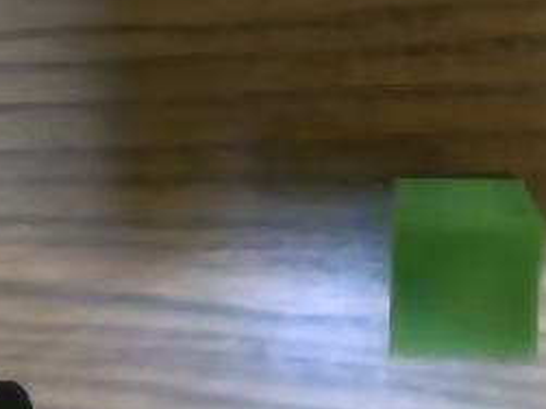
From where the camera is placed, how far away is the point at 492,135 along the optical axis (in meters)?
0.142

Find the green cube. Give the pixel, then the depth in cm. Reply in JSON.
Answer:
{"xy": [464, 270], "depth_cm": 12.1}

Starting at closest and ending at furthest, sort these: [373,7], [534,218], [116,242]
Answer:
[534,218], [373,7], [116,242]

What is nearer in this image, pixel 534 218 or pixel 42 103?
pixel 534 218

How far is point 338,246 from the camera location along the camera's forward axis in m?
0.155

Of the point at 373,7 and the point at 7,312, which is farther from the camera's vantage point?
the point at 7,312

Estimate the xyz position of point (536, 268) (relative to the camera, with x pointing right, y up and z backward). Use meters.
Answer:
(0.046, -0.011, -0.119)

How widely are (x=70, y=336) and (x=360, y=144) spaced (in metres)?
0.081

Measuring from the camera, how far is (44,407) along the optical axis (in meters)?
0.178

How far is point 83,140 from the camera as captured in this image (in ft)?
0.528

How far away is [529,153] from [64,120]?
0.099 m

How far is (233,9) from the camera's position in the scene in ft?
0.484

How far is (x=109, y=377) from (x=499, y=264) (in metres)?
0.098

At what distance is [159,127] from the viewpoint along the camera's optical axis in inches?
6.17

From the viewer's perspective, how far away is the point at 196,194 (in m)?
0.159

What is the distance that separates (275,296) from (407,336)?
4.1cm

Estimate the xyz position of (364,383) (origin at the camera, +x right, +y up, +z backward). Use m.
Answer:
(0.021, -0.041, -0.162)

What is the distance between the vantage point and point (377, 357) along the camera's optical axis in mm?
159
